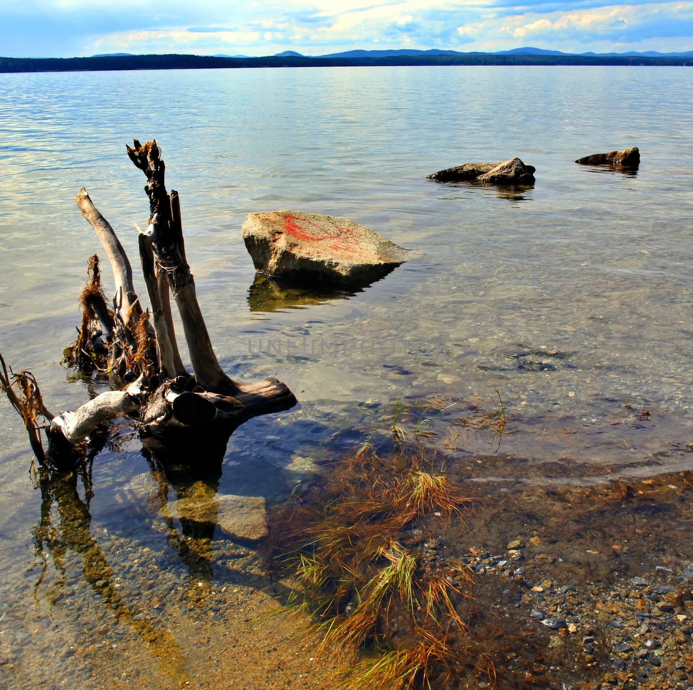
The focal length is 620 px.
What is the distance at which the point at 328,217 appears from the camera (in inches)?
418

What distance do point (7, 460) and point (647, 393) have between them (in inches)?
211

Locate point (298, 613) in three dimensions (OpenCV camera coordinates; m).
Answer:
(-0.26, 1.46, 3.39)

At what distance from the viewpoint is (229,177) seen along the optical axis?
60.5ft

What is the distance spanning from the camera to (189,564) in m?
3.74

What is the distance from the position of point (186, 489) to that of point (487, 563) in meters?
2.16

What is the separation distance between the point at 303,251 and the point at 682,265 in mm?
5812

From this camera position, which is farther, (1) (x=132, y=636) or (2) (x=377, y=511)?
(2) (x=377, y=511)

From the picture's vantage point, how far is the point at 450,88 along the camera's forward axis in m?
73.8

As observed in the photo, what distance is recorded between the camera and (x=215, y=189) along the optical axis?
54.6ft

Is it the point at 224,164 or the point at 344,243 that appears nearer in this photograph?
the point at 344,243

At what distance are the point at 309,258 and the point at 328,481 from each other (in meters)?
5.00

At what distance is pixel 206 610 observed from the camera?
341 centimetres

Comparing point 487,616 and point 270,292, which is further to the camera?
point 270,292

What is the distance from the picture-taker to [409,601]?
135 inches

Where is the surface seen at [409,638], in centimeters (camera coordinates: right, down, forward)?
(33, 151, 321)

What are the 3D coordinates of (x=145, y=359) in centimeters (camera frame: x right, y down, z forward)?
(-163, 12, 502)

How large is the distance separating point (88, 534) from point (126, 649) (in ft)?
3.39

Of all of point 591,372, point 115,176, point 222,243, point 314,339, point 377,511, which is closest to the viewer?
point 377,511

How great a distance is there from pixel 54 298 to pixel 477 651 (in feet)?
24.2

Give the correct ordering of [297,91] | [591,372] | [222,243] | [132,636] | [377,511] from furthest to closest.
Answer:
[297,91] → [222,243] → [591,372] → [377,511] → [132,636]

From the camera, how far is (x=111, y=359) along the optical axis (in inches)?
240

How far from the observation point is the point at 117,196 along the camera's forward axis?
15.6 meters
